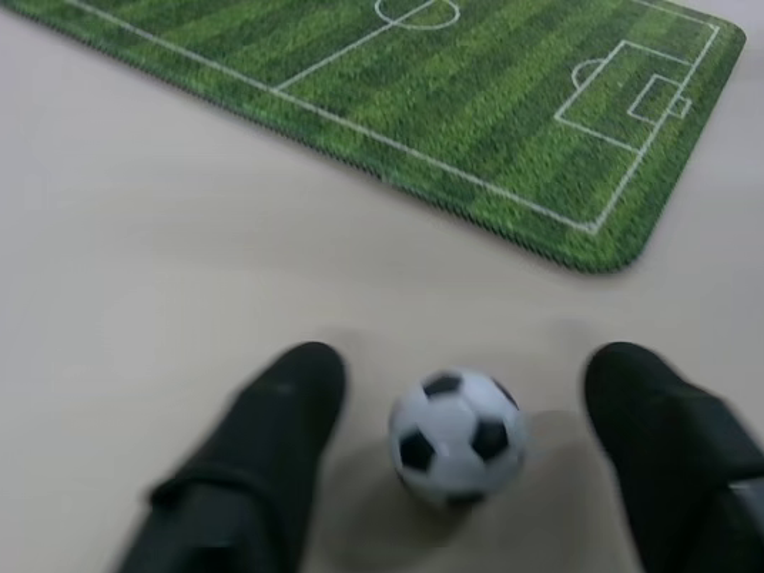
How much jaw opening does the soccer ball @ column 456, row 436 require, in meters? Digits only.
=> 0.024
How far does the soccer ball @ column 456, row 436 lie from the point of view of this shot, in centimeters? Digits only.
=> 9.3
